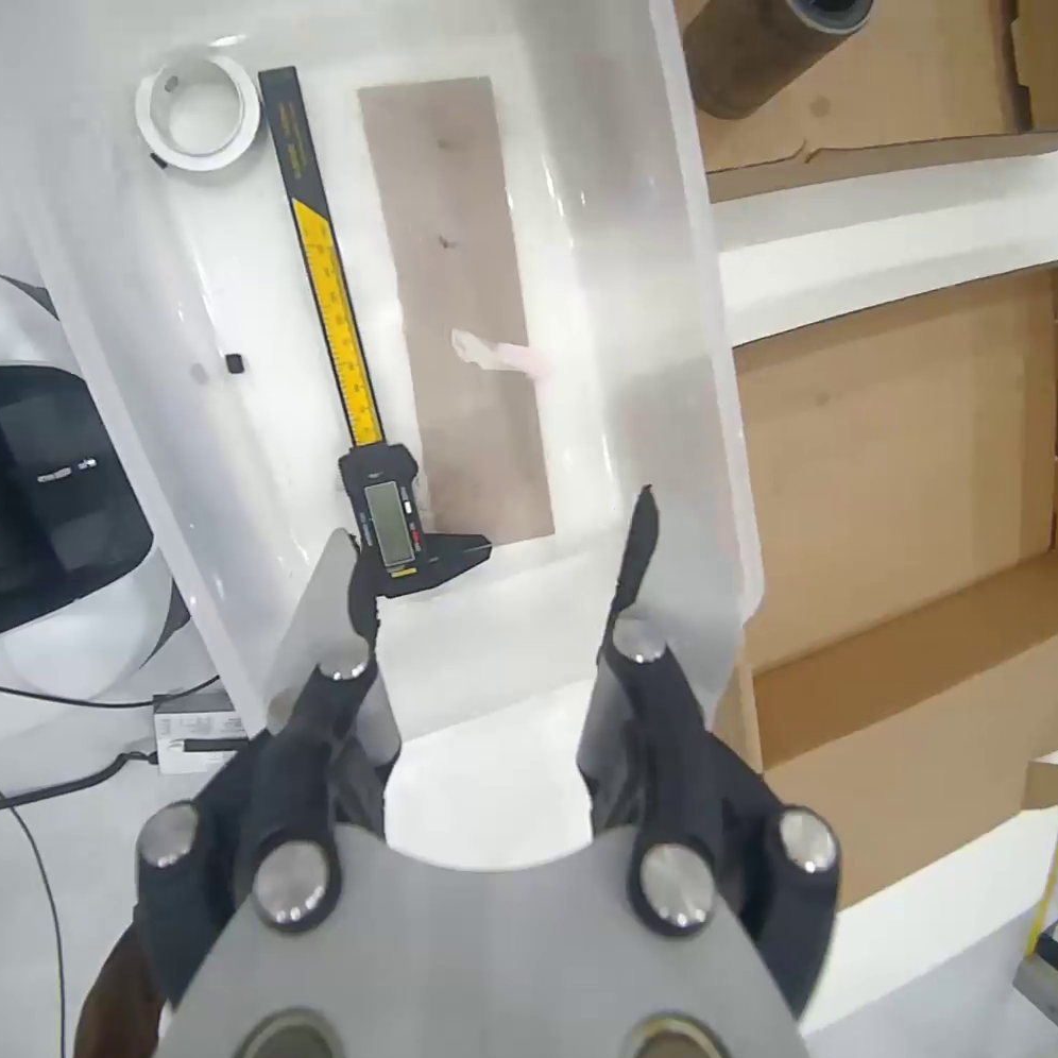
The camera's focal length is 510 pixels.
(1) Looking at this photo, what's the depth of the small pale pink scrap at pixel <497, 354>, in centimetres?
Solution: 24.8 cm
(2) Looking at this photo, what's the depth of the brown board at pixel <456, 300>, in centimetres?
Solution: 23.8 cm
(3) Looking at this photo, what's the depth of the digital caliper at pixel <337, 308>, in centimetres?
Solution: 22.3 cm
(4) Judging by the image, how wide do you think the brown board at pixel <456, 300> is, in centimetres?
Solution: 5.8 cm
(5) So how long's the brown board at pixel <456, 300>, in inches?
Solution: 8.3 in
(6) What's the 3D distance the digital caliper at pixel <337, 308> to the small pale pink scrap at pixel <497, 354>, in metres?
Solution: 0.077 m
